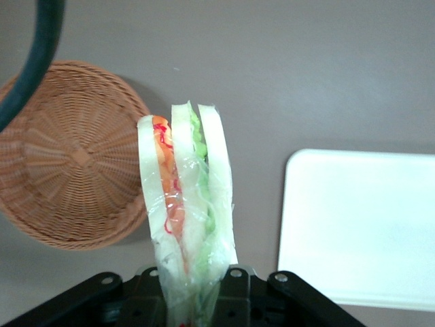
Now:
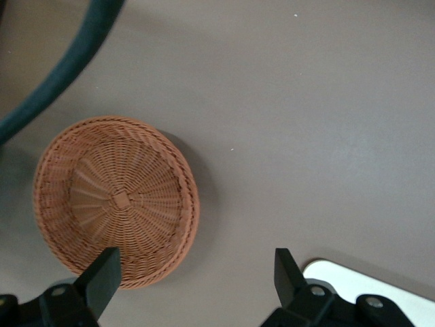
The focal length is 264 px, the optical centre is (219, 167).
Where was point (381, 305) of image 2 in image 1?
on the gripper
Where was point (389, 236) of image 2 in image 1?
[357, 105]
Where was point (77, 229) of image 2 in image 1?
[46, 205]
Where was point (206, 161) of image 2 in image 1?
[155, 90]
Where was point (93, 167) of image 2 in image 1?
[42, 134]
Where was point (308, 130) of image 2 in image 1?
[245, 23]
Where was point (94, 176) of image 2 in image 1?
[46, 143]
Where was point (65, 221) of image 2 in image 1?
[30, 200]
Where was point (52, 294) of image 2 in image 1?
on the gripper
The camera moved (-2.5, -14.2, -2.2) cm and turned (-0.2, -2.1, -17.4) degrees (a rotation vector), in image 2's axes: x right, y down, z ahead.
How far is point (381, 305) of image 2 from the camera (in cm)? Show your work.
In image 1: it moves with the camera, so can't triangulate
Estimated depth ≈ 9.3 cm
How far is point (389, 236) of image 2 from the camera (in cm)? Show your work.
In image 1: (357, 105)
Lens distortion: small
With the camera's turn undone = (357, 105) rotated by (0.2, 2.1, 17.4) degrees = (382, 149)
Disparity in y = 149 - 236 = -87 px
Pixels from centre = 149 - 167 = -18 px
Depth = (focal length × move down - pixels from centre × move ahead) / disparity = (264 × (-14.2) - (-18) × (-2.2)) / (-87) = (-3748.8 - 39.6) / (-87) = -3788.4 / (-87) = 43.5 cm
